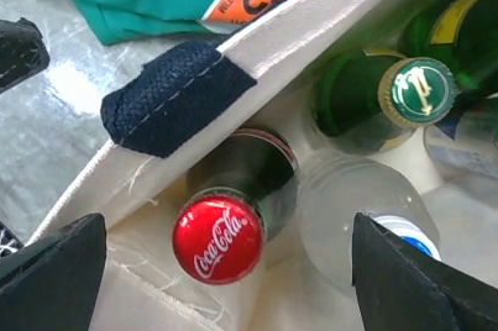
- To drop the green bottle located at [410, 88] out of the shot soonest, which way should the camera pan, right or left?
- left
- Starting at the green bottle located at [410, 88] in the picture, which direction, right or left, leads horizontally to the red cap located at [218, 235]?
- left
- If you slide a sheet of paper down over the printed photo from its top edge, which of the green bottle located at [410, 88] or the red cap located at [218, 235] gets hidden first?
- the green bottle
